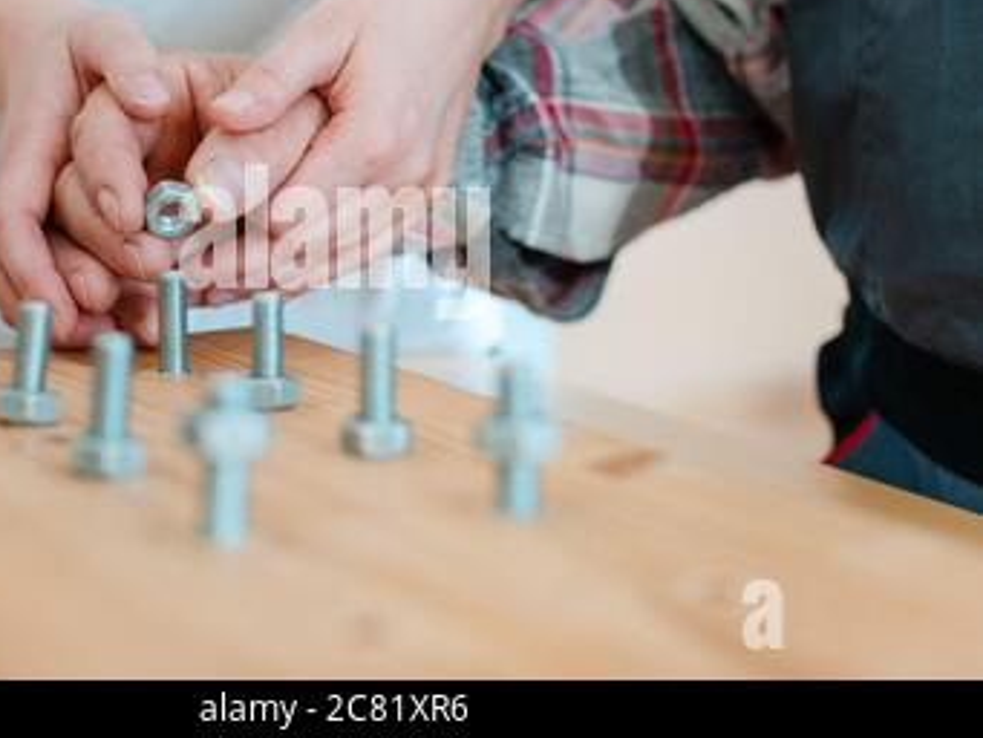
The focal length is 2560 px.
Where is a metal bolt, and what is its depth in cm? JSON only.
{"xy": [226, 459], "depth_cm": 71.6}
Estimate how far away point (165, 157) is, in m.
1.06
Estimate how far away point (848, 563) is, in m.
0.75
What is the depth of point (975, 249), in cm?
94.3
